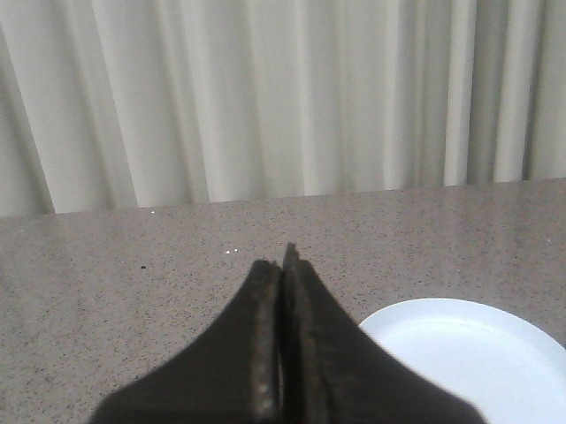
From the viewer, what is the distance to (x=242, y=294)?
0.10 m

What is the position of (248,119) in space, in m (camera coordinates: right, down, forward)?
(-0.060, -0.125, 0.742)

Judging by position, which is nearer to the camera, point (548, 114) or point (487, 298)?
point (487, 298)

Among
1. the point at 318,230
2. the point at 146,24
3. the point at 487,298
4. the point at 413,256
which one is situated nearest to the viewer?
the point at 487,298

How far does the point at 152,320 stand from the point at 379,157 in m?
0.46

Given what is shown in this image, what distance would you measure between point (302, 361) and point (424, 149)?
2.365 ft

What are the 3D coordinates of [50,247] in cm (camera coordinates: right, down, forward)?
(-36.2, 8.6, 67.9)

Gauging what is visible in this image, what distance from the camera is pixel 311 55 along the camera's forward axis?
0.68m

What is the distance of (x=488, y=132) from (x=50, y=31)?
2.398ft

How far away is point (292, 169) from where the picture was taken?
0.77 metres

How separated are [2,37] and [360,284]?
2.210 feet

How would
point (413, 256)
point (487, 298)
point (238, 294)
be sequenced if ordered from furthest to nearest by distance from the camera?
point (413, 256), point (487, 298), point (238, 294)

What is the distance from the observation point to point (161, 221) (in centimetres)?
73.0

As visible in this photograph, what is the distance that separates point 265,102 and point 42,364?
0.49 m

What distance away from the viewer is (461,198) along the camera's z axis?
2.286 feet

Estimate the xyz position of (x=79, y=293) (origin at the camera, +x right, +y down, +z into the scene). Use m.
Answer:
(-0.256, 0.127, 0.547)

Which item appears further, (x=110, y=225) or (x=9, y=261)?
(x=110, y=225)

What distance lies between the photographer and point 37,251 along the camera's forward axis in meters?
0.67

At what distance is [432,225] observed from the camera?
61.8 cm

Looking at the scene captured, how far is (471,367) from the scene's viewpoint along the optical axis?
1.242 feet

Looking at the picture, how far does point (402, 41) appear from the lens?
66.2 cm

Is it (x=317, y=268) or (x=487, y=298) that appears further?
(x=317, y=268)

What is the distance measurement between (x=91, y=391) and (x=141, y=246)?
10.97 inches
